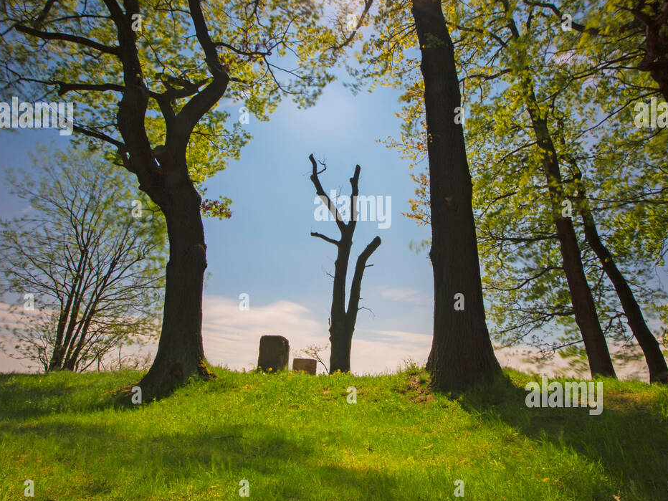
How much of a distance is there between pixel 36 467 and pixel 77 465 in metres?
0.42

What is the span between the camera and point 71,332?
65.1 ft

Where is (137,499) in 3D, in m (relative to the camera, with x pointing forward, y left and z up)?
(4.28, 1.88, -2.39)

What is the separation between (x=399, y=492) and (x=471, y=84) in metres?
12.3

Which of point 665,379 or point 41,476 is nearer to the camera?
point 41,476

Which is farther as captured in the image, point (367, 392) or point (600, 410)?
point (367, 392)

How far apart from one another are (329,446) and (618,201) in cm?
958

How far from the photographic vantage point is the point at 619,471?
4425mm

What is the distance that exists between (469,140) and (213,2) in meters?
9.58

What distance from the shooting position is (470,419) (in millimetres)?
6943

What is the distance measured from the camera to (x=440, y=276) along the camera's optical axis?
29.7ft

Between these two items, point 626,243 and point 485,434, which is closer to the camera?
point 485,434

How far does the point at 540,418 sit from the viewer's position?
6.32 meters

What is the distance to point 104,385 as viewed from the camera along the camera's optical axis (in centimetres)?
1134

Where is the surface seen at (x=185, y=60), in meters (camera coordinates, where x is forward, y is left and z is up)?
(14.16, 4.77, 6.17)

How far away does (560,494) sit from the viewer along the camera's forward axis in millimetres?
4210

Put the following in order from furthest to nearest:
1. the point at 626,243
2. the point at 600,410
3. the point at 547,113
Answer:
the point at 626,243 > the point at 547,113 > the point at 600,410

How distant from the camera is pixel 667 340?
44.8 ft

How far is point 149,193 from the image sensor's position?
11545 mm

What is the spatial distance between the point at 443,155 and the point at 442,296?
122 inches

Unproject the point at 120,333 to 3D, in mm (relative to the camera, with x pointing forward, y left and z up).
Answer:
(21798, 10445, -4060)

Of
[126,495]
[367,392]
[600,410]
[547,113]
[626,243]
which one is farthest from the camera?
[626,243]

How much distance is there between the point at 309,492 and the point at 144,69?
1364cm
